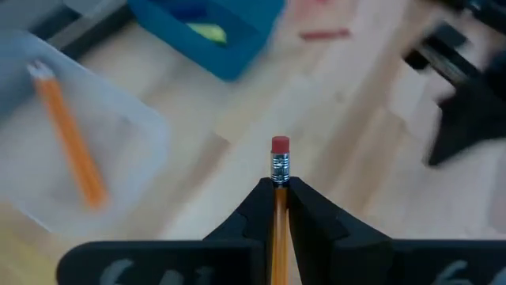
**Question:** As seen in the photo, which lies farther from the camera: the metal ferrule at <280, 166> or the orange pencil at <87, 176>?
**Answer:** That would be the orange pencil.

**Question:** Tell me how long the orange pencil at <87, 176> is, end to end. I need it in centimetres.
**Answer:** 17.3 cm.

